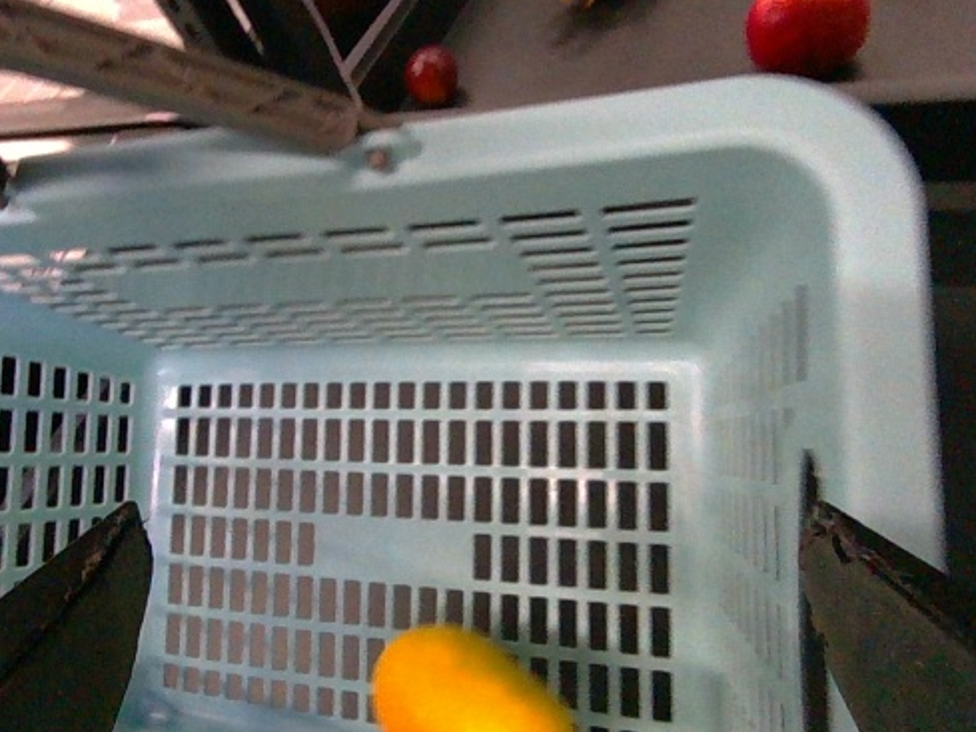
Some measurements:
Question: Work out how far the basket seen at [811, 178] is from the camera's viewpoint.
Answer: about 7.2 in

Question: If I want the fingers aimed exactly at the mango, how do I shift them without going forward?
Answer: right 1.1 in / down 9.2 in

Question: What's the approach-axis offset to the mango from the fingertips?
Answer: about 5.1 in

Question: how far sideways is the basket from the tool tip
Answer: right 3.5 in

Question: In the gripper's own coordinates, how far up or down is the basket from its approach axis?
Answer: up 0.5 in

